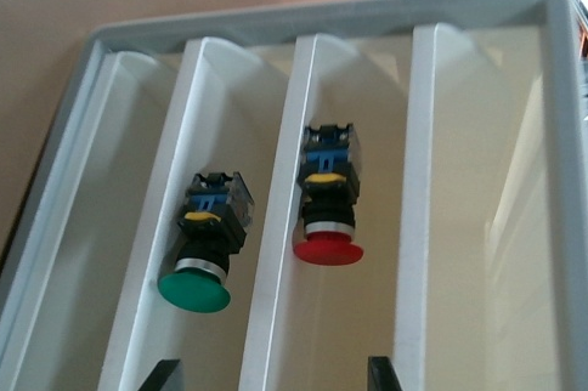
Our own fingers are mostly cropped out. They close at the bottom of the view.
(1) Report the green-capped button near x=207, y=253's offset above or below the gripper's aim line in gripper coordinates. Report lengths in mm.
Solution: 29 up
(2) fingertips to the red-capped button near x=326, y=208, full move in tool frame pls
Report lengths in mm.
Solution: 20 right / 52 up / 80 forward
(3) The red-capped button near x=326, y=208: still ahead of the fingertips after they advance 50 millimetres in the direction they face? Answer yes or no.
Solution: Yes.
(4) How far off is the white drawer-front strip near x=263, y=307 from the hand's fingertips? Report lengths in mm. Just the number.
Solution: 48
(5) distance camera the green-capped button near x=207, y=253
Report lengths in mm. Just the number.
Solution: 243
